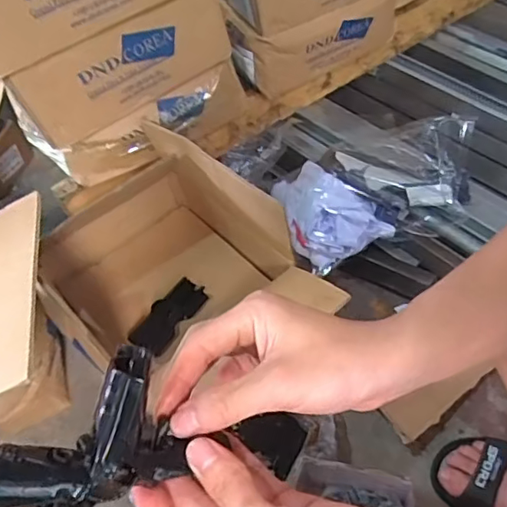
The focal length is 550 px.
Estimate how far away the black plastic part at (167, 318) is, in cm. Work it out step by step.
Opposite edges: (196, 284), (140, 348)
Physical size ≈ 13.5 cm
Apparent size = sqrt((196 - 140)^2 + (348 - 284)^2) = 85 px
Depth = focal length * physical size / apparent size = 550 * 13.5 / 85 = 87.4 cm
